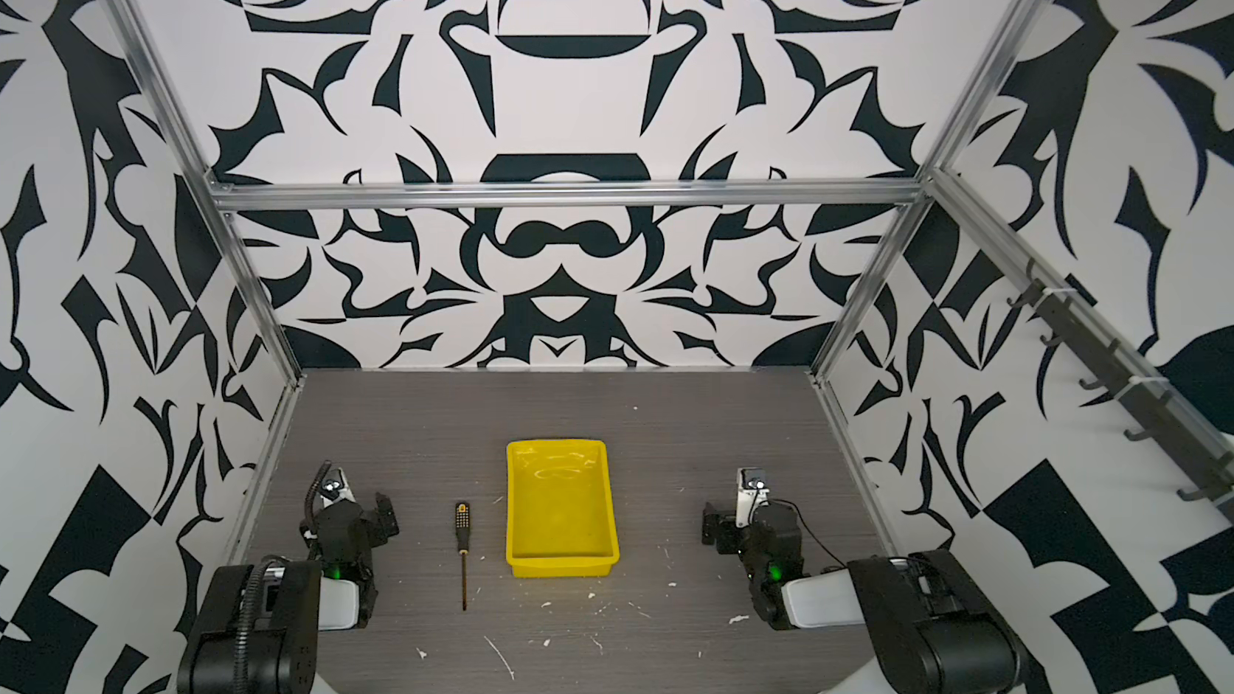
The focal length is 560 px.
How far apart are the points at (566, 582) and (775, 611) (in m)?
0.332
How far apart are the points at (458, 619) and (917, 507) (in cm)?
81.1
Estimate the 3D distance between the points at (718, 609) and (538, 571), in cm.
29.0
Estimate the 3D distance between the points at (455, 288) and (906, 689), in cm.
95.0
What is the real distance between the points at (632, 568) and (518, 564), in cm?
20.2
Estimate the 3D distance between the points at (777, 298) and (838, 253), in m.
0.133
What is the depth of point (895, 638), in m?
0.486
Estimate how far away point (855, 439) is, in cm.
117.8
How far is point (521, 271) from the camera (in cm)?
109.6
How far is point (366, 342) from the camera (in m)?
1.221
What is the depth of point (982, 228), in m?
0.801
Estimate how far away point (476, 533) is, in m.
0.984
